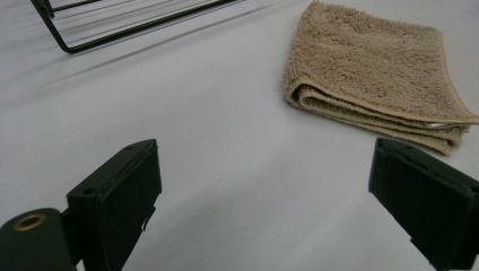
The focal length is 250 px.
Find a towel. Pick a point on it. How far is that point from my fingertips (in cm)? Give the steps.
Where the fingertips would meet: at (260, 151), depth ≈ 11.4 cm
Towel: at (366, 76), depth ≈ 18.0 cm
Forward = object depth - fingertip depth = 18.0 - 11.4 = 6.6 cm
Right of the fingertips ≈ 8.4 cm
Down from the fingertips ≈ -5.1 cm
Total distance = √(forward² + right² + down²) = √(6.6² + 8.4² + (-5.1)²) = 11.8 cm
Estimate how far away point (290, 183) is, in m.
0.144
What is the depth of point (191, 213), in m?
0.128
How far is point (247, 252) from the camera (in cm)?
12.0
